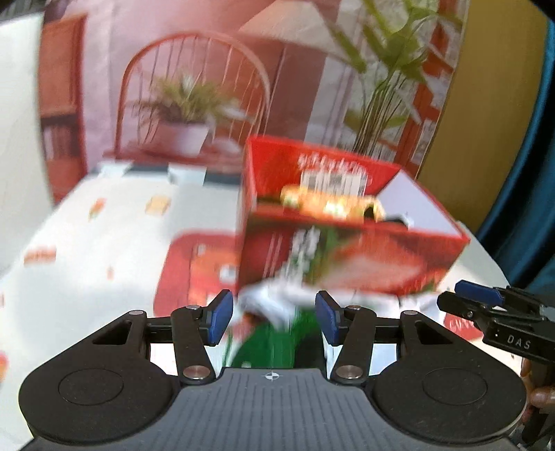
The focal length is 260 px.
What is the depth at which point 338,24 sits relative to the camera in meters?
0.470

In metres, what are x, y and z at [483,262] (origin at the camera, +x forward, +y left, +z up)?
(0.489, -0.527, -0.072)

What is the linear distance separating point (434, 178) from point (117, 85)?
99.3 centimetres

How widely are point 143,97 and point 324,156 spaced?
50.5cm

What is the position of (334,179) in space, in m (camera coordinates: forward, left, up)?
(0.464, -0.113, 0.099)

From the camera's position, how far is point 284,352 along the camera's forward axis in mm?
202

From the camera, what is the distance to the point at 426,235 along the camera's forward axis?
10.54 inches

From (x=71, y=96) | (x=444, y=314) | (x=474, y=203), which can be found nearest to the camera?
(x=444, y=314)

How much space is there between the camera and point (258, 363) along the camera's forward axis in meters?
0.193

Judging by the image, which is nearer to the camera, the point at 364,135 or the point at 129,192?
the point at 129,192

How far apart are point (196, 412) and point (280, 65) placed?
26.58 inches

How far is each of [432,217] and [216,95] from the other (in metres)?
0.560

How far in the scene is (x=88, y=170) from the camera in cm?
65.4

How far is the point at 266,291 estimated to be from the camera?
0.275m

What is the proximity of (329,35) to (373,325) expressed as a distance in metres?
0.669

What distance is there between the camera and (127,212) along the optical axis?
39.5cm

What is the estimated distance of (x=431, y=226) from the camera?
356 millimetres

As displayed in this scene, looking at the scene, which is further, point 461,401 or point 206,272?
point 206,272

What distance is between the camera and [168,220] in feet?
1.317

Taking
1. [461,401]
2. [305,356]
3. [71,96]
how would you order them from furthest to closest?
[71,96] > [305,356] > [461,401]

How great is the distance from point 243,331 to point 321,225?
0.145 metres

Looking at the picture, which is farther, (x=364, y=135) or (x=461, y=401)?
(x=364, y=135)

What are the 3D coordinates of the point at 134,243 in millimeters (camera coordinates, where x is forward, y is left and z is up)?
(343, 203, -15)
